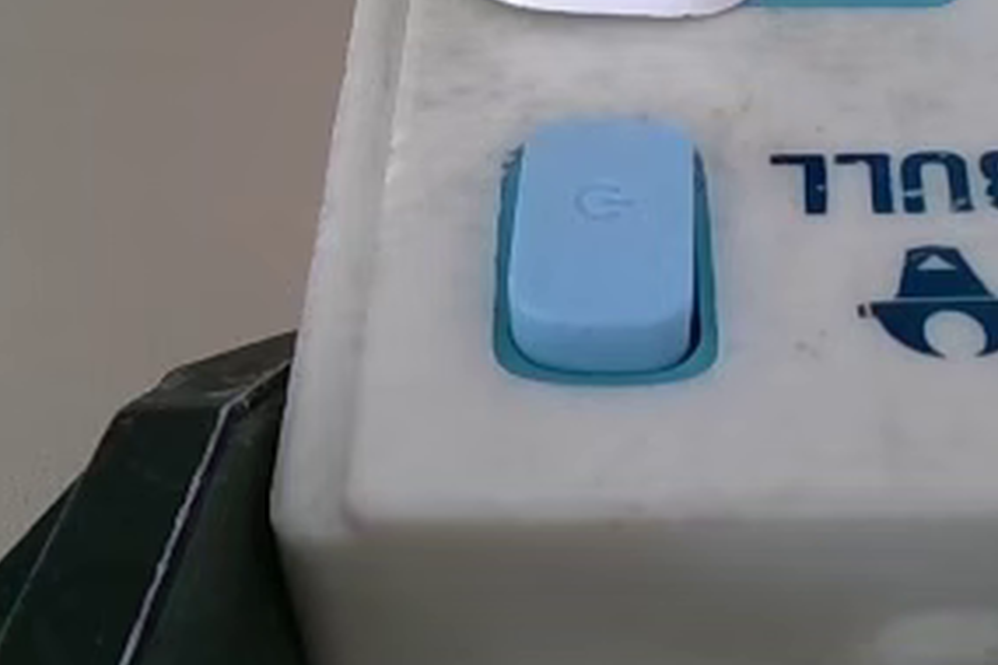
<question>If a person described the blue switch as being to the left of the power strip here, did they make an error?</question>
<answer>No</answer>
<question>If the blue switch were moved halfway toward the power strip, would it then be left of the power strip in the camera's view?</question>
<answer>Yes</answer>
